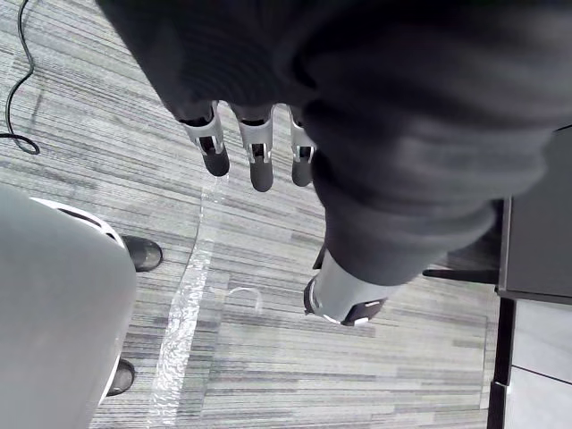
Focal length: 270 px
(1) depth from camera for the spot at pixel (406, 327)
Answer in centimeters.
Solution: 84.3 cm
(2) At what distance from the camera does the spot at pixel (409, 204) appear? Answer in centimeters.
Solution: 5.8 cm
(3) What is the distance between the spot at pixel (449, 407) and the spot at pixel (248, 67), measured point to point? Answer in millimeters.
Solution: 1174 mm
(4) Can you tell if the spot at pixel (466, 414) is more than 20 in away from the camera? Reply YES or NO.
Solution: YES
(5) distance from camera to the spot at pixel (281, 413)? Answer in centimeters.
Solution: 65.3 cm
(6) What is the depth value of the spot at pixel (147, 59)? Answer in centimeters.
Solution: 7.8 cm
